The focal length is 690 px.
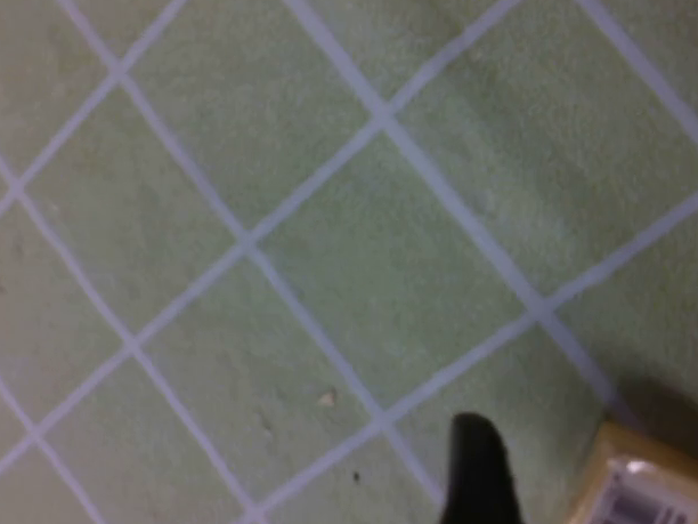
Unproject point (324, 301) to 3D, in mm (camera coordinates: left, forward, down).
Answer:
(6, 156, 9)

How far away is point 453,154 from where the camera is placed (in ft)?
0.469

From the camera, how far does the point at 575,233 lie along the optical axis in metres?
0.138

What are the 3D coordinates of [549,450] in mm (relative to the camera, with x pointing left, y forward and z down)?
(-42, 145, 39)

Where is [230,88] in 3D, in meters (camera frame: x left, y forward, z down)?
(0.026, 0.156, -0.039)

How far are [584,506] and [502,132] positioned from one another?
0.239 feet

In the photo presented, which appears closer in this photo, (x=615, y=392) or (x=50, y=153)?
(x=615, y=392)

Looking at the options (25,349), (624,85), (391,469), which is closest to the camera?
(624,85)

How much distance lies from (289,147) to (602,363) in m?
0.080

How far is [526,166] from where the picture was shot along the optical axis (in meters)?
0.139

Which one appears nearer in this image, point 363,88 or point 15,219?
point 363,88

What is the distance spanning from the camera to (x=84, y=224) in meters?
0.173

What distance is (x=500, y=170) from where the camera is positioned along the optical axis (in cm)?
14.1

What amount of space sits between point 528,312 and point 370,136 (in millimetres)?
50

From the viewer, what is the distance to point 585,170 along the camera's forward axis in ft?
0.445

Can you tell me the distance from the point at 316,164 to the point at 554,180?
0.050 meters

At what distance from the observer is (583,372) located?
141 mm

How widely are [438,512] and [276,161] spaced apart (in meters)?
0.086

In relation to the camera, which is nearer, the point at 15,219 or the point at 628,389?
the point at 628,389

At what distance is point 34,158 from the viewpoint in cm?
17.5

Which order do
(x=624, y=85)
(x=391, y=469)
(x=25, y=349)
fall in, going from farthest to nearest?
1. (x=25, y=349)
2. (x=391, y=469)
3. (x=624, y=85)

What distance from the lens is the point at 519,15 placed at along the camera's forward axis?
0.136 m

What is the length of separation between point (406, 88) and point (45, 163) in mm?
93
